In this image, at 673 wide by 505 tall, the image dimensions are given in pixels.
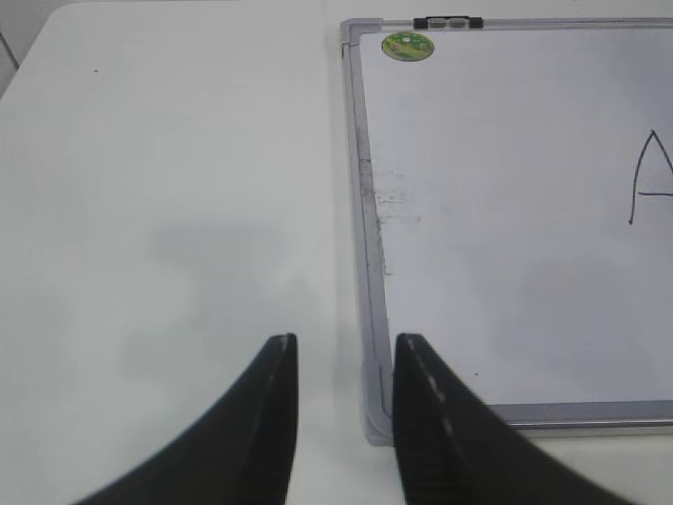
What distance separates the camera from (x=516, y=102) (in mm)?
494

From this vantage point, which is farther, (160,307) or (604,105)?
(604,105)

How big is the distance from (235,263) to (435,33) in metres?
0.354

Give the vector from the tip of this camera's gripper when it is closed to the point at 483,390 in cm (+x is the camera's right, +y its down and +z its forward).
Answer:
(8.8, 6.1, 20.1)

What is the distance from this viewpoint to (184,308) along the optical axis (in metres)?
0.359

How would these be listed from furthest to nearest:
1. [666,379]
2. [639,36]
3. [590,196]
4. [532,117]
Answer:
[639,36], [532,117], [590,196], [666,379]

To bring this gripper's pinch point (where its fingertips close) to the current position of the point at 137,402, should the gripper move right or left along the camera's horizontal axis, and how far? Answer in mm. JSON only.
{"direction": "left", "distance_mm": 125}

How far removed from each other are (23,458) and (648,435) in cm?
36.5

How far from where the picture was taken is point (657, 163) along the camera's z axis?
0.444 m

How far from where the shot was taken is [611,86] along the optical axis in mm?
510

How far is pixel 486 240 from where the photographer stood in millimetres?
393

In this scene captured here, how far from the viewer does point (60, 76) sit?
1.709 feet

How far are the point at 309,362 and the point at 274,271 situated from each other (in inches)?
2.97

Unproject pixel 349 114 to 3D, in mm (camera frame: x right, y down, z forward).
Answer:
(12, -114, 486)

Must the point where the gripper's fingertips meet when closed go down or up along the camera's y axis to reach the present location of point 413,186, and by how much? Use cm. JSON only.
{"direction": "up", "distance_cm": 7.5}

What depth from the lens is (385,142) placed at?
0.459 m

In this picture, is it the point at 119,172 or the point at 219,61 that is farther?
the point at 219,61

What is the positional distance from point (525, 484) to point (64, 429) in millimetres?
317

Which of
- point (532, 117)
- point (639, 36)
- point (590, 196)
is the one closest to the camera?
point (590, 196)

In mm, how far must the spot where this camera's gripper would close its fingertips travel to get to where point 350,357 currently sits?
223

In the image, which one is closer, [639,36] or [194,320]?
[194,320]

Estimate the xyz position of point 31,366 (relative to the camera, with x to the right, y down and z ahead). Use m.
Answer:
(-0.195, 0.084, 0.333)

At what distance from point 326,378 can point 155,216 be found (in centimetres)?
19.1

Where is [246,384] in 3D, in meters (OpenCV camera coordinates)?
(-0.016, 0.026, 0.092)

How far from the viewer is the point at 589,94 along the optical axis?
1.649 ft

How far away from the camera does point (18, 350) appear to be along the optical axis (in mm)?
339

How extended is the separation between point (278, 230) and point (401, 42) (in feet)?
0.917
